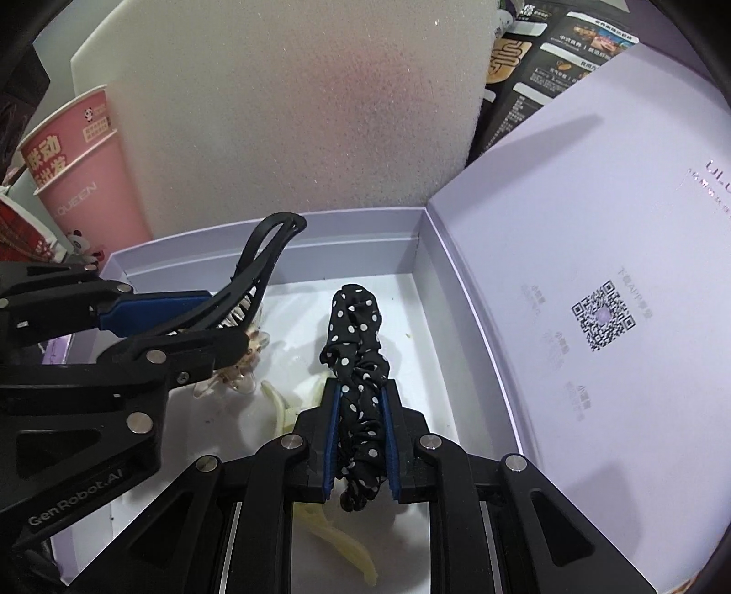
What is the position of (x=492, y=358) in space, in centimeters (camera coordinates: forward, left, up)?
(10.0, -5.2, -1.8)

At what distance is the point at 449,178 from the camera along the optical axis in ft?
0.478

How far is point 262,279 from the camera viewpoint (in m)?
0.120

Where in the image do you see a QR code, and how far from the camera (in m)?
[602, 315], 0.068 m

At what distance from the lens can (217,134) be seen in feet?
0.425

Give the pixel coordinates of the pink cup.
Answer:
(87, 182)

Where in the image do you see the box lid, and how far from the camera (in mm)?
[594,228], 76 mm

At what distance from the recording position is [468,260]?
0.123 metres

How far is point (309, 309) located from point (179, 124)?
0.514 feet

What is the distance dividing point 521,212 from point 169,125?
21.3cm

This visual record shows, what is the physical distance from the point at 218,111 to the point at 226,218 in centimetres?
8.1

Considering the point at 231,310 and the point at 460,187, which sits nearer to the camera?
the point at 231,310

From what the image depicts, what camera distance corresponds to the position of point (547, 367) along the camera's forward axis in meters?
0.081

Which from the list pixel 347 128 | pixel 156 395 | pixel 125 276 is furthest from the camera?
pixel 125 276

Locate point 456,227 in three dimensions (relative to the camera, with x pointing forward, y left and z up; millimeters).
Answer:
(134, -50, 44)

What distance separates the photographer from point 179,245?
0.498 ft

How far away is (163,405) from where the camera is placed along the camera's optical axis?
0.062m

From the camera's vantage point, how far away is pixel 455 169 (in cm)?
14.0

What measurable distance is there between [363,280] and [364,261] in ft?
0.050
